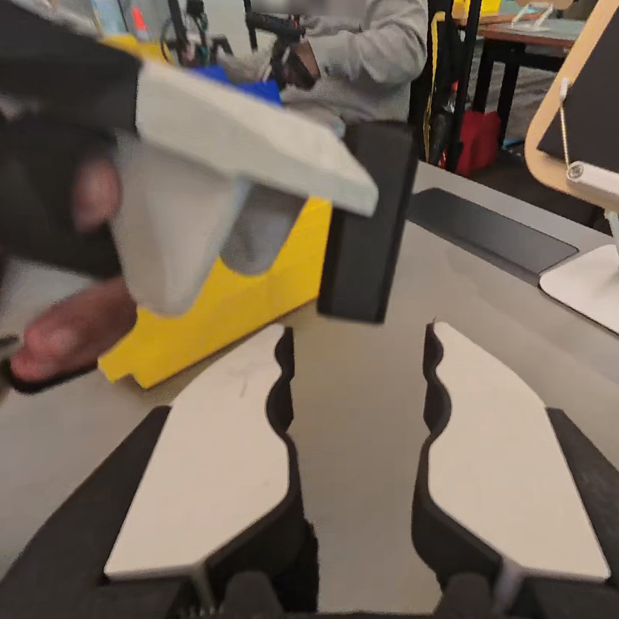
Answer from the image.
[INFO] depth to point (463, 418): 3.3 inches.
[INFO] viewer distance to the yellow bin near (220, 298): 14.3 inches.
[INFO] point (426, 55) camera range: 47.6 inches.
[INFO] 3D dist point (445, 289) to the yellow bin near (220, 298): 9.4 inches.
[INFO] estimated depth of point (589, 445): 2.9 inches.
